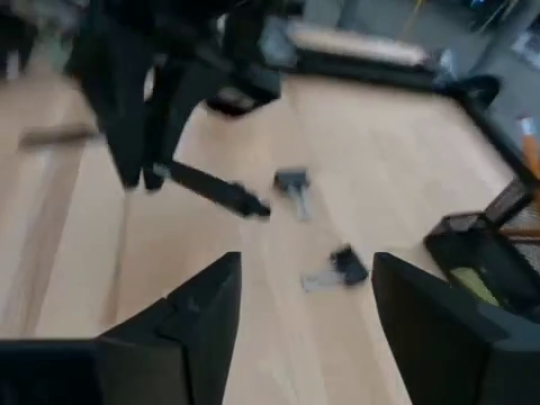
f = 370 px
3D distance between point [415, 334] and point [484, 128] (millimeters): 543
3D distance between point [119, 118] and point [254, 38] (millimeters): 100
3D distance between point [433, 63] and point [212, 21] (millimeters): 526
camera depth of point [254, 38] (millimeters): 229
